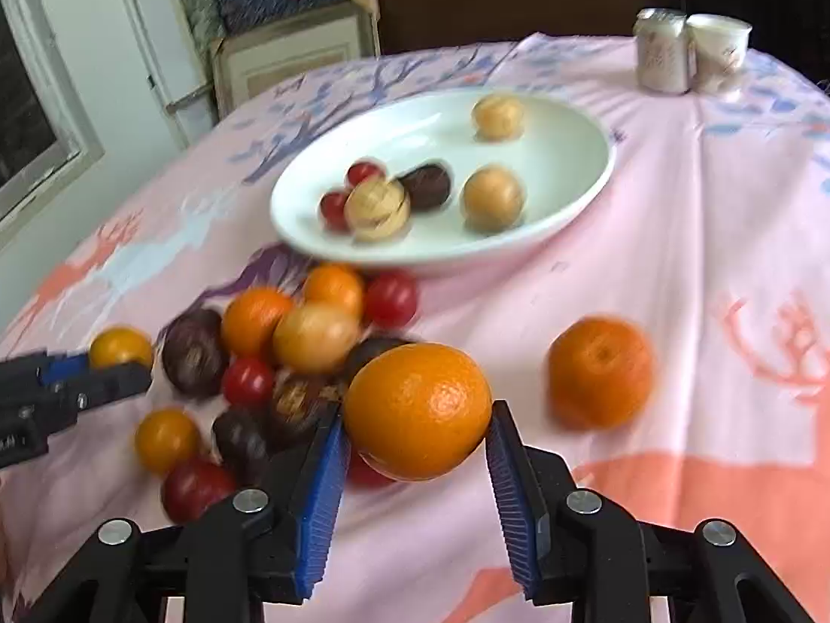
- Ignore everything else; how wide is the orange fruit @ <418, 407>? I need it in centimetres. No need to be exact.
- roughly 4 centimetres
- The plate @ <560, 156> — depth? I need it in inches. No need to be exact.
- The depth is 13 inches.
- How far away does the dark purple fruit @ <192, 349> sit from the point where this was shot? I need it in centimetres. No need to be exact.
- The depth is 24 centimetres.
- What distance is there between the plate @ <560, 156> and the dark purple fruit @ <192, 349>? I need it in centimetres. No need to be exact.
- Just about 29 centimetres.
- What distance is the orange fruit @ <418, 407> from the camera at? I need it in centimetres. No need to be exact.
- It's 11 centimetres away.
